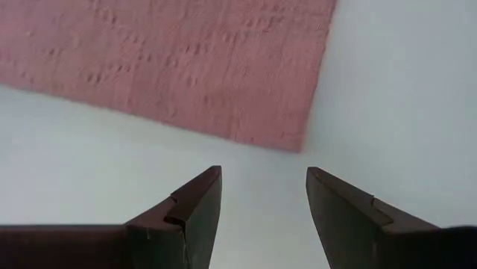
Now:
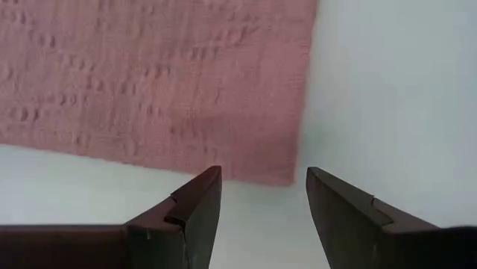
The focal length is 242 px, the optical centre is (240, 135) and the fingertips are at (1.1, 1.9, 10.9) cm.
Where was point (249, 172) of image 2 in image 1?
[265, 137]
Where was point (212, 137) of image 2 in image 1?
[237, 106]
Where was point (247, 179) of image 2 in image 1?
[263, 144]
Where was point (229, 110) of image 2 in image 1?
[254, 85]
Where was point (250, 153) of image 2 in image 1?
[267, 122]
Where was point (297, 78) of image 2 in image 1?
[312, 62]
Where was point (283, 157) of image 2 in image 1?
[295, 126]
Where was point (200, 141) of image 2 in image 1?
[228, 109]
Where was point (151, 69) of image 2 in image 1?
[192, 47]
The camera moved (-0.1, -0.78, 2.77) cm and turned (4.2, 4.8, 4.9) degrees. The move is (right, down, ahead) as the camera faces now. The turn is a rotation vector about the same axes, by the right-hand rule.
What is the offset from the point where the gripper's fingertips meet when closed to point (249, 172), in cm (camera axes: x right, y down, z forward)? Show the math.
In image 1: (265, 137)
Lens distortion: small
With the camera's turn undone = (265, 137) rotated by (-4.2, -4.8, -4.9) degrees = (246, 153)
Parallax in y = 153 − 172 = -19 px
Pixels from centre = 153 − 135 = 18 px
Depth = (focal length × move down − pixels from centre × move ahead) / parallax = (242 × (-0.78) − 18 × 2.77) / (-19) = (-188.76 − 49.86) / (-19) = -238.62 / (-19) = 12.6 cm
Right of the camera = (x − centre x) × depth / focal length = (249 − 240) × 12.6 / 242 = 0.5 cm
Down from the camera = (y − centre y) × depth / focal length = (172 − 135) × 12.6 / 242 = 1.9 cm
Offset = (right, down, depth) − fingertips = (0.5, 1.9, 12.6) − (1.1, 1.9, 10.9) = (-0.6, 0.0, 1.7) cm
Between the fingers? no
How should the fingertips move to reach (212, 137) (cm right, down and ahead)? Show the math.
In image 1: (237, 106)
Lens distortion: small
With the camera's turn undone = (237, 106) rotated by (-4.2, -4.8, -4.9) degrees = (215, 125)
Parallax in y = 125 − 137 = -12 px
Pixels from centre = 125 − 135 = -10 px
Depth = (focal length × move down − pixels from centre × move ahead) / parallax = (242 × (-0.78) − (-10) × 2.77) / (-12) = (-188.76 − (-27.7)) / (-12) = -161.06 / (-12) = 13.4 cm
Right of the camera = (x − centre x) × depth / focal length = (212 − 240) × 13.4 / 242 = -1.6 cm
Down from the camera = (y − centre y) × depth / focal length = (137 − 135) × 13.4 / 242 = 0.1 cm
Offset = (right, down, depth) − fingertips = (-1.6, 0.1, 13.4) − (1.1, 1.9, 10.9) = (-2.7, -1.8, 2.5) cm
Between the fingers? no
